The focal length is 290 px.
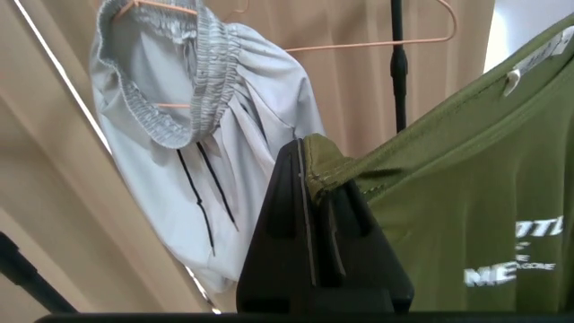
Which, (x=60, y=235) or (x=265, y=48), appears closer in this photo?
(x=265, y=48)

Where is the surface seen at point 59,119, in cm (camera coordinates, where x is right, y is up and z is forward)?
(-42.1, 7.8, 53.7)

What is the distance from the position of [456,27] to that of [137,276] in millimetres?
1242

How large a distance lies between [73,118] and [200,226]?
0.319 meters

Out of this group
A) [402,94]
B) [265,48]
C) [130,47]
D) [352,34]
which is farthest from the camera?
[352,34]

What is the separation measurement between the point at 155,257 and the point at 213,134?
54.1 cm

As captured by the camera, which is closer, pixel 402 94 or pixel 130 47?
pixel 130 47

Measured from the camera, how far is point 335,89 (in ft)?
2.644

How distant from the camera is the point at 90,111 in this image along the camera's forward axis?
22.33 inches

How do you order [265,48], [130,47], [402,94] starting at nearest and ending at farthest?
[265,48] → [130,47] → [402,94]

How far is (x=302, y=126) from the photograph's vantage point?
0.322 metres

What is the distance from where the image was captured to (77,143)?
0.566m

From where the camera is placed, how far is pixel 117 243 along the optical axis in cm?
68.7

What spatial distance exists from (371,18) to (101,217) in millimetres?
838

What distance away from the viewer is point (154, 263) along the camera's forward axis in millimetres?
767

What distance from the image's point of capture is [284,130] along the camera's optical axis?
315mm

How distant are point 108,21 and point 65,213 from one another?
440 millimetres

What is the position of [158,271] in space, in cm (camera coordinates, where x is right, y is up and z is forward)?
(-34.3, -29.8, 78.2)

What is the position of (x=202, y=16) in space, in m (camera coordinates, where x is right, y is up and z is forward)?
(-0.085, 0.149, 0.296)

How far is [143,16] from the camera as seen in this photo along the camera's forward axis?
36.8 centimetres

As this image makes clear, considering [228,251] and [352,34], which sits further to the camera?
[352,34]

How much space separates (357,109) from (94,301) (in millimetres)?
867

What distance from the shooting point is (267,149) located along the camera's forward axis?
324mm
